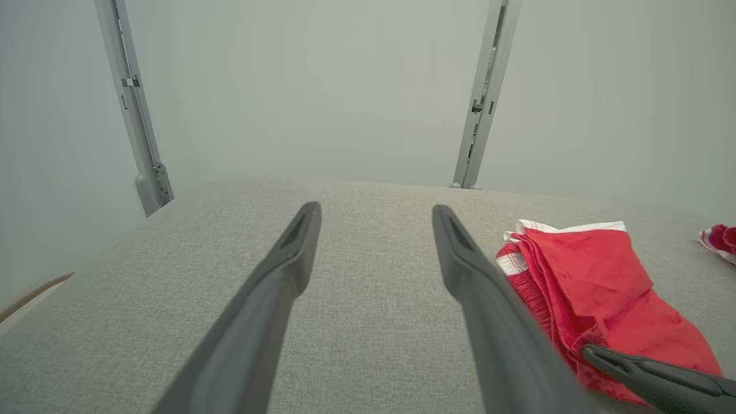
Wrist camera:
Query: i need the depth for the spot at pixel <583, 109>
Roughly is fine.
Result: 79cm
Query: For the log: distance between the spot at pixel <625, 96> and the spot at pixel <518, 24>? Roughly is fine.
Result: 38cm
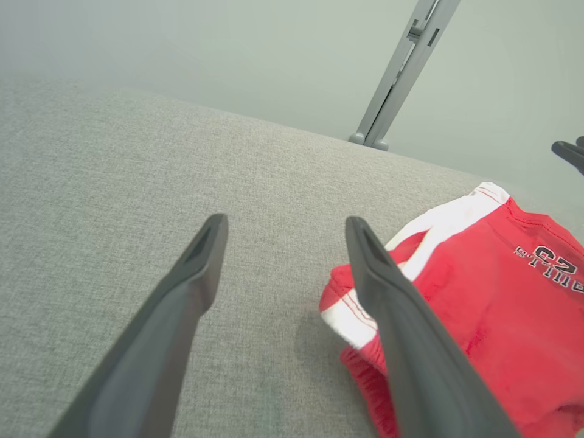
Query: i need the depth for the spot at pixel <198, 258>
Roughly is fine.
Result: 8cm
Query: For the log: distance between the spot at pixel <291, 370> and the spot at pixel <198, 258>? Roughly is fine.
Result: 11cm
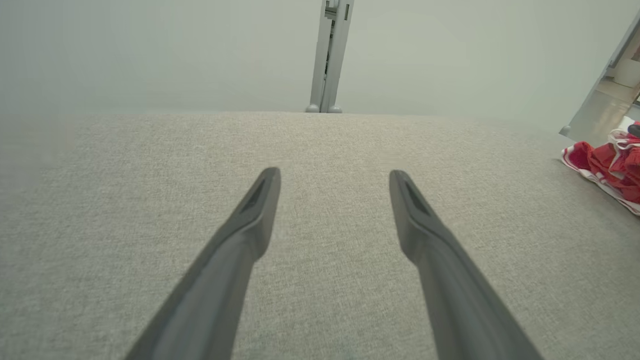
Query: i need the depth for the spot at pixel <547, 33>
Roughly is fine.
Result: 78cm
Query: For the log: distance between the spot at pixel <328, 63> and the spot at pixel <117, 43>? Roughly is fine.
Result: 48cm
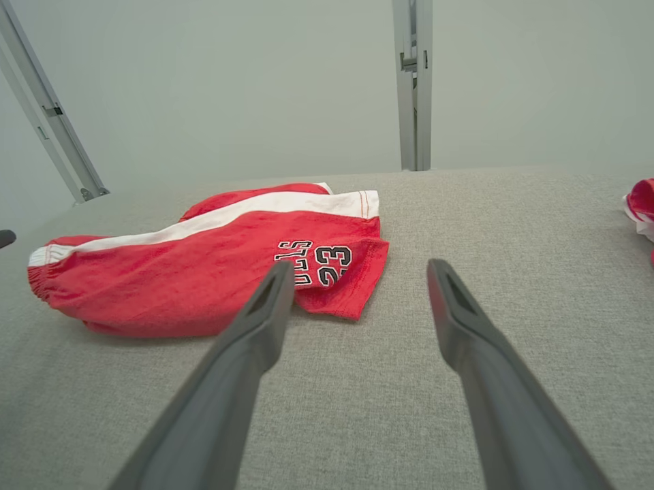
Query: i need the depth for the spot at pixel <199, 299>
Roughly is fine.
Result: 25cm
Query: For the log: distance between the spot at pixel <337, 163> and the spot at pixel <73, 331>? Roughly is fine.
Result: 70cm
